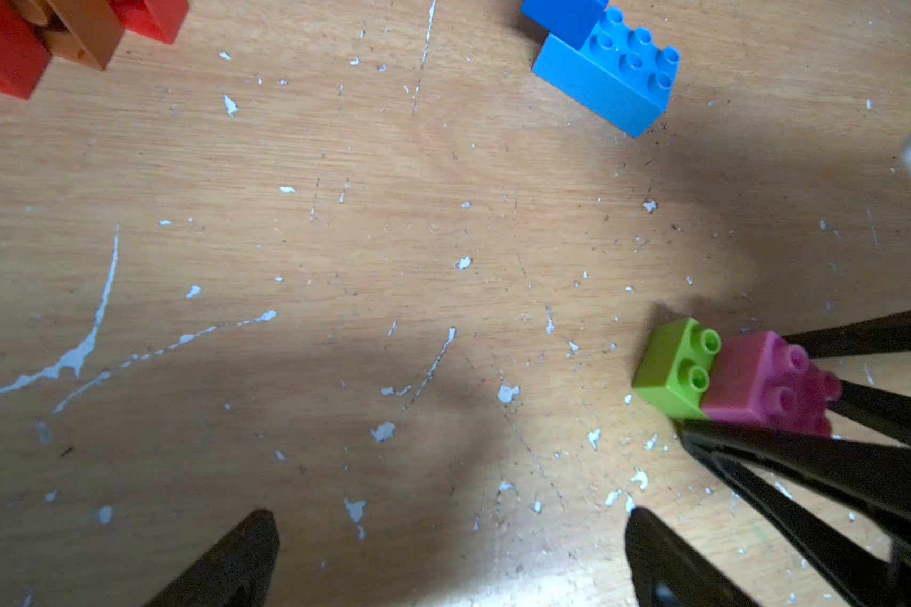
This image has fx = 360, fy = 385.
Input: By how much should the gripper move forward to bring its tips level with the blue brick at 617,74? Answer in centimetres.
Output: 13.0 cm.
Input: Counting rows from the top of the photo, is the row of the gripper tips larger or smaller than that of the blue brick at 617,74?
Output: Larger.
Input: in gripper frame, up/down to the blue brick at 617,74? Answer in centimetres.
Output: 10.9 cm up.
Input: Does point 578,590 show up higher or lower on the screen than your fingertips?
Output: Lower.
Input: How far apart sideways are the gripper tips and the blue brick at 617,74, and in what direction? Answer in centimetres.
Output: 7.9 cm to the right.
